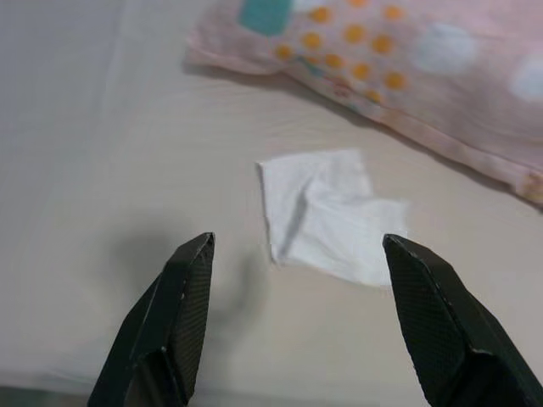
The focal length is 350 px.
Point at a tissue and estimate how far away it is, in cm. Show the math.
Pixel: (327, 216)
Edge pixels: (265, 218), (405, 218)
Apparent size = 405 - 265 = 140 px
True size: about 12.0 cm
Distance from the camera = focal length * true size / apparent size = 350 * 12.0 / 140 = 30.0 cm
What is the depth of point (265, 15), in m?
0.29
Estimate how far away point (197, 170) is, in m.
0.34
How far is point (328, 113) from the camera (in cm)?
34.1
